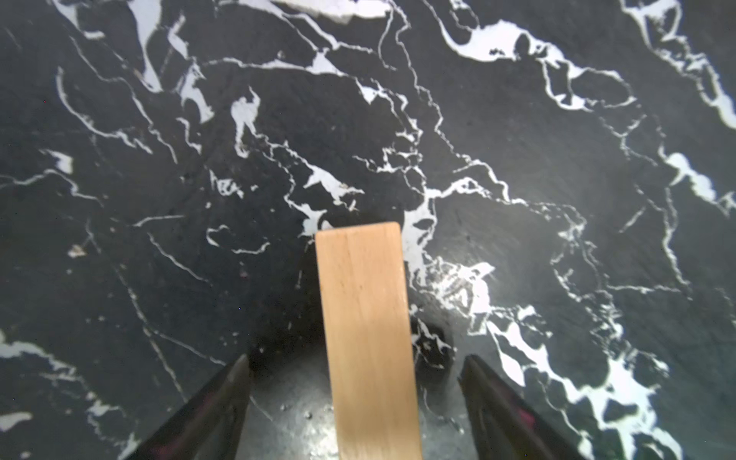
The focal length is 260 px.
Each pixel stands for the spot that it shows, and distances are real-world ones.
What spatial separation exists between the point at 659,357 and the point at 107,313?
0.759 ft

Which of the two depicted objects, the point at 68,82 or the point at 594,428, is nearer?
the point at 68,82

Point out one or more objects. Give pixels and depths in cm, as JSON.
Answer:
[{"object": "black marble table", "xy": [160, 160], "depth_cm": 9.4}, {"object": "tan block", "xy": [367, 319], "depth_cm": 8.5}]

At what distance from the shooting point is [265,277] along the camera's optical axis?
9.8cm

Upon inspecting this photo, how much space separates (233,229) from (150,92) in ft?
0.18

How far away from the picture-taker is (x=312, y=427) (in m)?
0.10

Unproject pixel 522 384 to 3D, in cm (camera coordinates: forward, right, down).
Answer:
(11.1, 7.0, 6.4)

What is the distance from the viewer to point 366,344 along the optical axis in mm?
85

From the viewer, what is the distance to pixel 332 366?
0.276 ft

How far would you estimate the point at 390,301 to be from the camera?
0.09 metres

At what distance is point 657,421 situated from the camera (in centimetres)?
11.8

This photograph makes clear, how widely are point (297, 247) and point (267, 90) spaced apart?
0.186ft

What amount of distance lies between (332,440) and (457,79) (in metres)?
0.14

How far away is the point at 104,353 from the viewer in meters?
0.09

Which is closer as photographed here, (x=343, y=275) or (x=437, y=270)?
(x=343, y=275)

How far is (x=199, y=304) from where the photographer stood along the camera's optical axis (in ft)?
0.32

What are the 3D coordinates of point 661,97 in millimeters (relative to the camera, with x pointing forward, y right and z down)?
(114, 134, -53)
